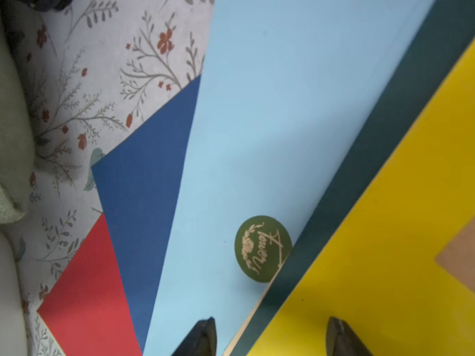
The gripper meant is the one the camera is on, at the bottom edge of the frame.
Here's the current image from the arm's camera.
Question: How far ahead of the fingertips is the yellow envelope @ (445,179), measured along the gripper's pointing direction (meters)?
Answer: 0.015 m

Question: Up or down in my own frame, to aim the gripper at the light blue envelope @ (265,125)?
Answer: up

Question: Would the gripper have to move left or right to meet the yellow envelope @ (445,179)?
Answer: right

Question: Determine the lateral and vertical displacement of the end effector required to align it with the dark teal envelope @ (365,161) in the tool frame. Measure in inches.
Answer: 1.5 in right, then 2.4 in up

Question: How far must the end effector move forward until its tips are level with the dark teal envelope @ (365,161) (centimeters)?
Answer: 3.0 cm

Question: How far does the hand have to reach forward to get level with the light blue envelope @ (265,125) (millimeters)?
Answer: 52 mm

